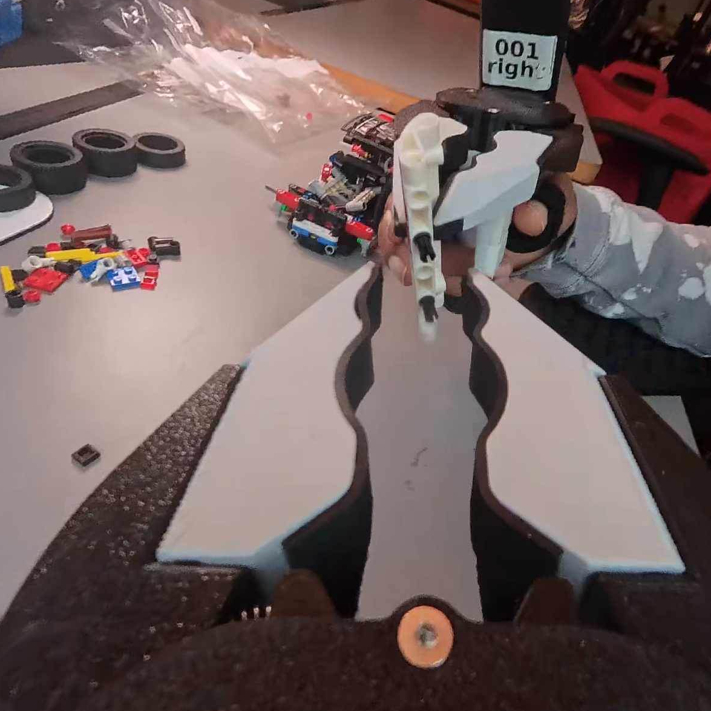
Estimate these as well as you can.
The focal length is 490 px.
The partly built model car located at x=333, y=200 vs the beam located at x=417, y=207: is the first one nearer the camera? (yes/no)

no

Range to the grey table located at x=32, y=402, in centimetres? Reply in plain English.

The grey table located at x=32, y=402 appears at a camera distance of 26.2 centimetres.

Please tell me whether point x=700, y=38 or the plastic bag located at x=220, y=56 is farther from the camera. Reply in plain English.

When point x=700, y=38 and the plastic bag located at x=220, y=56 are compared by camera distance, the farther is point x=700, y=38.

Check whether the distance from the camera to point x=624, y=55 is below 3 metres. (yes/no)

no

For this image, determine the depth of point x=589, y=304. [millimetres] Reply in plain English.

From the viewpoint of this photo, point x=589, y=304 is 366 millimetres away.

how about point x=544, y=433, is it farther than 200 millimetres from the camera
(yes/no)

no

